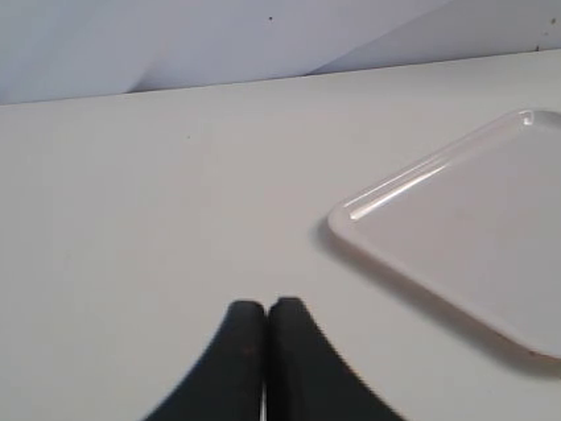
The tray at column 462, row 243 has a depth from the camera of 420 millimeters.
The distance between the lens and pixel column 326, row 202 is 473 millimeters.
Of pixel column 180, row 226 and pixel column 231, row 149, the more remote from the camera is pixel column 231, row 149.
